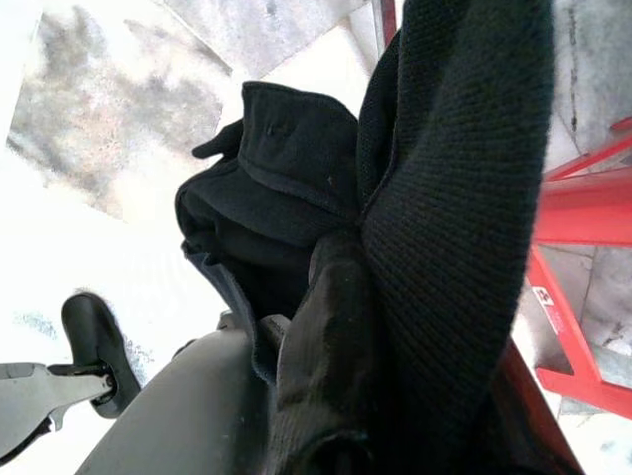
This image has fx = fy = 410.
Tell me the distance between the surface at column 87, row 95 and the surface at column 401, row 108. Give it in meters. 0.673
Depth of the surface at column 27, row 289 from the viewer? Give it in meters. 0.612
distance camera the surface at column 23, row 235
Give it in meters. 0.610
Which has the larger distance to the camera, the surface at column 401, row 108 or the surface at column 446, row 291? surface at column 401, row 108
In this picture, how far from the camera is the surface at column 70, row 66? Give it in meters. 0.610
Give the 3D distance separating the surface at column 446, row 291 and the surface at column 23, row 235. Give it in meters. 0.720
